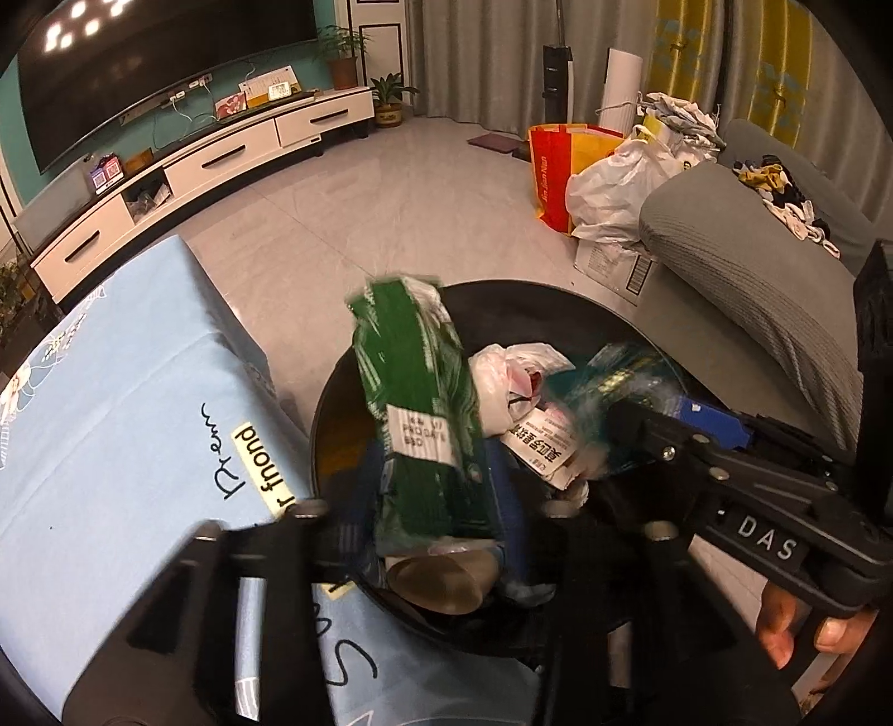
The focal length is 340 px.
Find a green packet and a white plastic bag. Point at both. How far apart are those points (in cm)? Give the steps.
Green packet: pixel (435, 495), depth ≈ 11.2 cm
White plastic bag: pixel (509, 374), depth ≈ 23.5 cm
Difference across the image ≈ 6.4 cm
Depth difference = 23.5 - 11.2 = 12.3 cm
Distance = √(difference across the image² + depth difference²) = √(6.4² + 12.3²) = 13.9 cm
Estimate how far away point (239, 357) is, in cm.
22.9
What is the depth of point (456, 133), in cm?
175.2
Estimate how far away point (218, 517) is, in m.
0.142
